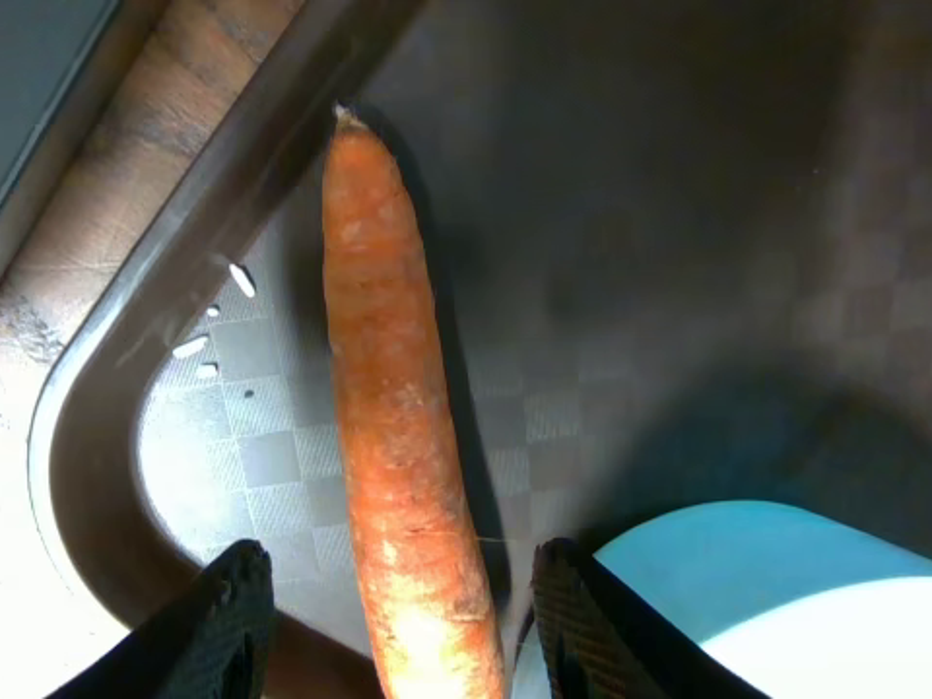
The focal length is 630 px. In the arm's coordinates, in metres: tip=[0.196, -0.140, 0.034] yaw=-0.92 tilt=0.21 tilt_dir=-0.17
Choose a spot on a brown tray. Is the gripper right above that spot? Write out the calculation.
Brown tray: at (713, 245)
Spot straight below the gripper: (373, 497)
Offset right in the picture ≈ 0.076 m
Offset up in the picture ≈ 0.042 m
Picture right, in the arm's axes = (cos(yaw), sin(yaw)) = (cos(-0.92), sin(-0.92)) = (0.606, -0.796)
Picture up, in the arm's axes = (-sin(yaw), cos(yaw)) = (0.796, 0.606)
Move = offset right × picture right + offset up × picture up = 0.076 × (0.606, -0.796) + 0.042 × (0.796, 0.606) = (0.079, -0.035) m
Goal = tip + move = (0.196, -0.140) + (0.079, -0.035) = (0.275, -0.175) m
Length of the move = √(0.079² + (-0.035)²) = 0.086 m
Lined up (within 0.02 m)? 0.086 ≥ 0.02, so no
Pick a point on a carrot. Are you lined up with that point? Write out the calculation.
Carrot: at (428, 608)
Spot straight below the gripper: (373, 497)
Offset right in the picture ≈ 0.010 m
Offset up in the picture ≈ -0.023 m
Picture right, in the arm's axes = (cos(yaw), sin(yaw)) = (cos(-0.92), sin(-0.92)) = (0.606, -0.796)
Picture up, in the arm's axes = (-sin(yaw), cos(yaw)) = (0.796, 0.606)
Move = offset right × picture right + offset up × picture up = 0.010 × (0.606, -0.796) + (-0.023) × (0.796, 0.606) = (-0.012, -0.022) m
Goal = tip + move = (0.196, -0.140) + (-0.012, -0.022) = (0.184, -0.162) m
Length of the move = √((-0.012)² + (-0.022)²) = 0.025 m
Lined up (within 0.02 m)? 0.025 ≥ 0.02, so no
